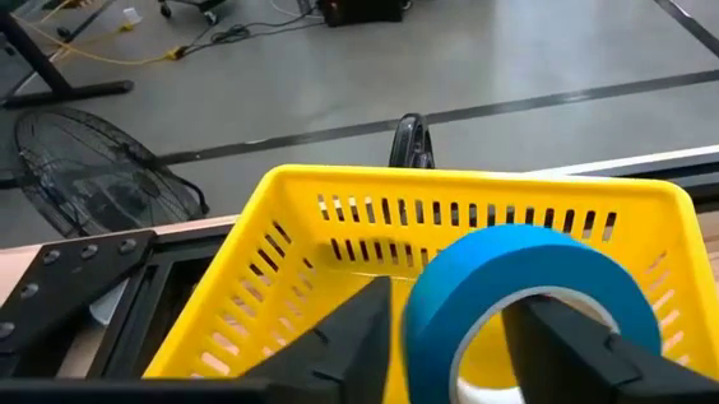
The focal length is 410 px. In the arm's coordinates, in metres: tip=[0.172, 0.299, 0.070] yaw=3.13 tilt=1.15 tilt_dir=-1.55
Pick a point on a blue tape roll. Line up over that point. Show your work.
Blue tape roll: pixel (536, 259)
Spot straight below the gripper: (449, 303)
Gap right in the picture: about 0.017 m
Gap up in the picture: about -0.008 m, ignoring height (the point only appears above the landing spot because of the viewpoint)
Picture right, in the arm's axes = (cos(yaw), sin(yaw)) = (cos(3.13), sin(3.13)) = (-1.000, 0.012)
Picture up, in the arm's axes = (-sin(yaw), cos(yaw)) = (-0.012, -1.000)
Move = gap right * picture right + gap up * picture up = 0.017 * (-1.000, 0.012) + (-0.008) * (-0.012, -1.000) = (-0.017, 0.008) m
Target = tip + move = (0.172, 0.299) + (-0.017, 0.008) = (0.155, 0.307) m
Distance to move = sqrt((-0.017)^2 + 0.008^2) = 0.019 m
Lined up before the move (within 0.02 m)? 0.019 < 0.02, so yes
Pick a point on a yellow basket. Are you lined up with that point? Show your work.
Yellow basket: pixel (306, 202)
Spot straight below the gripper: (449, 303)
Gap right in the picture: about -0.058 m
Gap up in the picture: about 0.073 m
Picture right, in the arm's axes = (cos(yaw), sin(yaw)) = (cos(3.13), sin(3.13)) = (-1.000, 0.012)
Picture up, in the arm's axes = (-sin(yaw), cos(yaw)) = (-0.012, -1.000)
Move = gap right * picture right + gap up * picture up = -0.058 * (-1.000, 0.012) + 0.073 * (-0.012, -1.000) = (0.057, -0.074) m
Target = tip + move = (0.172, 0.299) + (0.057, -0.074) = (0.229, 0.225) m
Distance to move = sqrt(0.057^2 + (-0.074)^2) = 0.093 m
Lined up (within 0.02 m)? 0.093 >= 0.02, so no
